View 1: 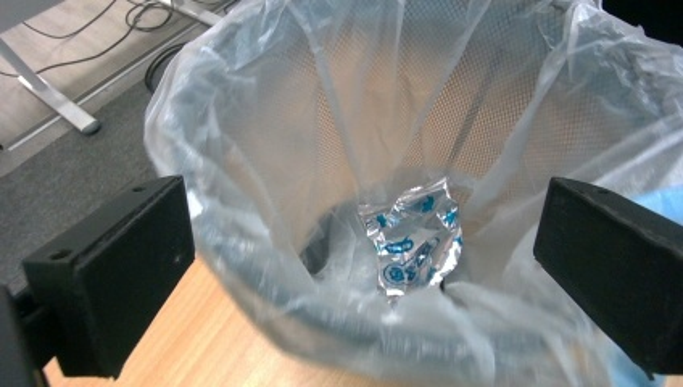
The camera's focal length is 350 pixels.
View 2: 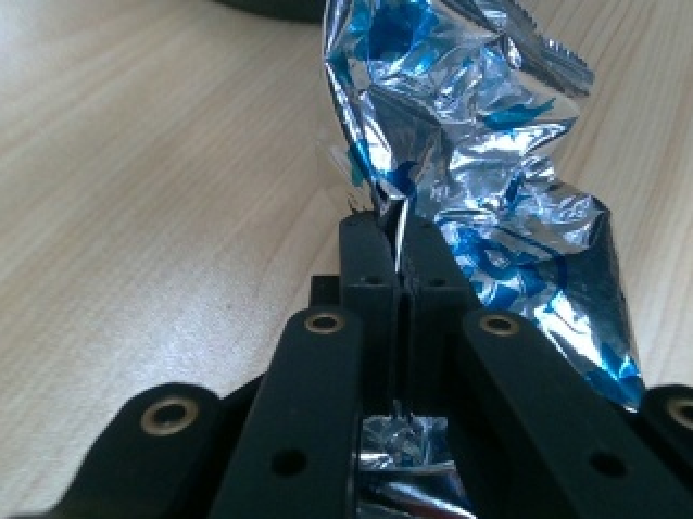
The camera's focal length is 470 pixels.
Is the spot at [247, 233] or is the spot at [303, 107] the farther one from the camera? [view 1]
the spot at [303, 107]
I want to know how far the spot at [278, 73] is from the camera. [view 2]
16.6 centimeters
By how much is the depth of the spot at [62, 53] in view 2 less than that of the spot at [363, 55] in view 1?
10.6 centimeters
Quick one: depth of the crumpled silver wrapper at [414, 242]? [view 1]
36.5 centimeters
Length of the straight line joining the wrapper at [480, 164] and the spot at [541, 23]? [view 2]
10.8 centimeters
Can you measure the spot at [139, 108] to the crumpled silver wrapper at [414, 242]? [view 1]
144.1 centimeters
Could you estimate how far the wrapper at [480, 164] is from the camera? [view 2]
12.7 centimeters
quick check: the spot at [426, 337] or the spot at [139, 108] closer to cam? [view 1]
the spot at [426, 337]
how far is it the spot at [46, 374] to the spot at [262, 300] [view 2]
5.7 centimeters
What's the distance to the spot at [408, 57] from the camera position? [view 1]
26.6 centimeters
